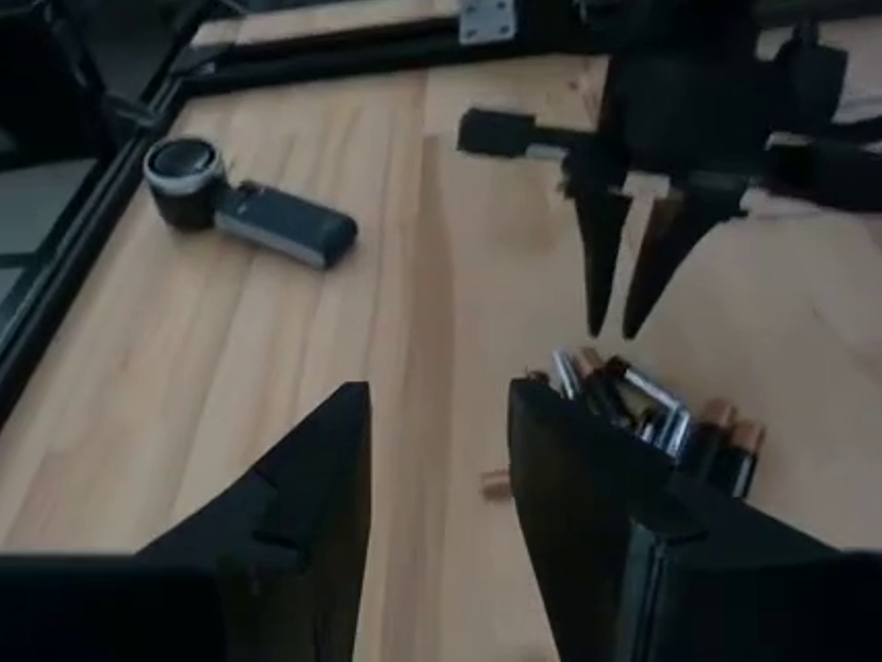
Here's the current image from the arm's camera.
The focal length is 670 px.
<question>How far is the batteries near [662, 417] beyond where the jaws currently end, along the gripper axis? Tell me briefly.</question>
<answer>The gripper's remaining advance to be level with the batteries near [662, 417] is 18.8 cm.</answer>
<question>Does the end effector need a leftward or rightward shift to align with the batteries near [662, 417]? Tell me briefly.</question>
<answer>To center on the batteries near [662, 417], the arm must translate right.</answer>
